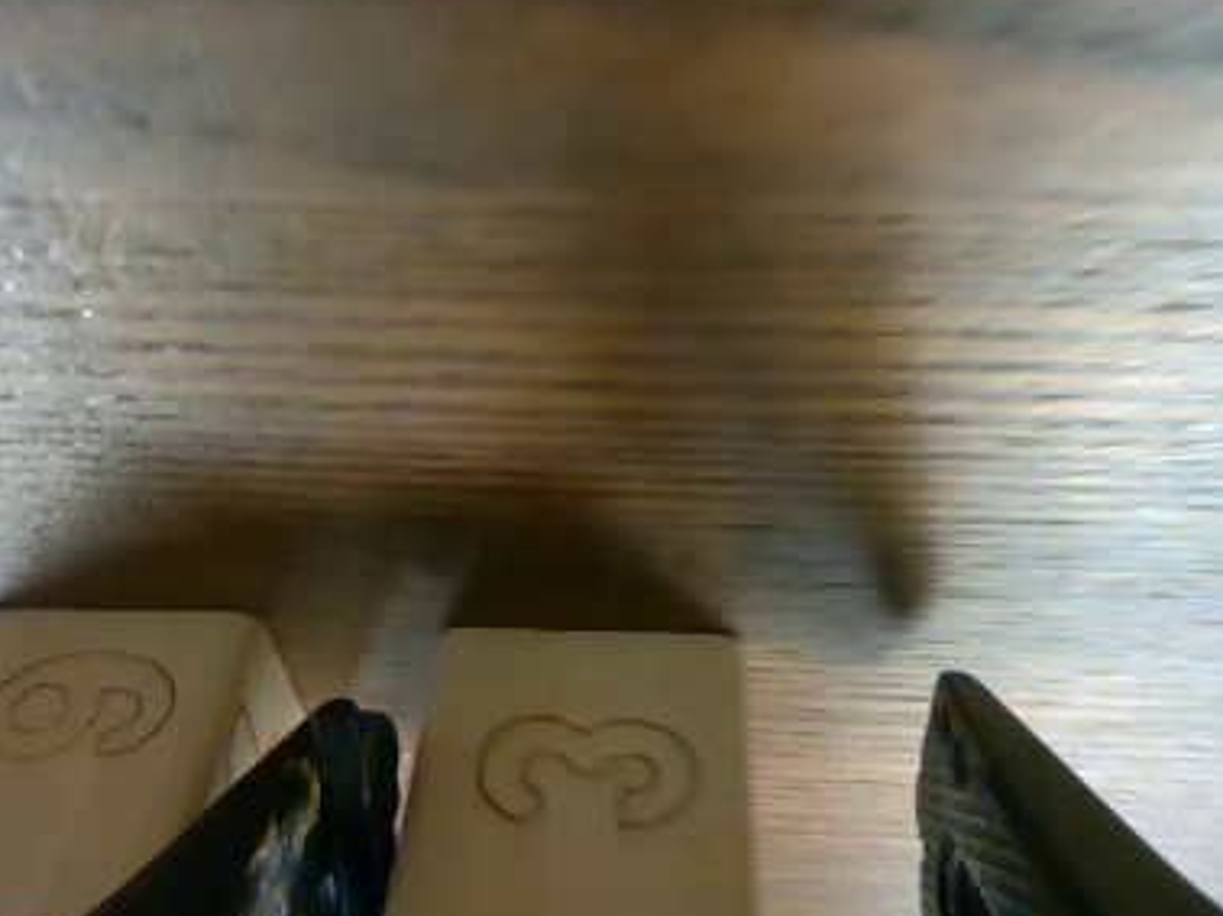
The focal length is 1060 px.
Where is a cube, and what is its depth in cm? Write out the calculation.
Position in the image: (571, 862)
Opposite edges: (412, 796), (745, 796)
Size in pixels = 745 − 412 = 333 px
Actual size ≈ 2.8 cm
Depth = focal length × actual size / size in pixels = 1060 × 2.8 / 333 = 8.9 cm
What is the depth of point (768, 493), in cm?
8.8
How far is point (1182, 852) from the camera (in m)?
0.126
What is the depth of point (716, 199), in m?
0.069
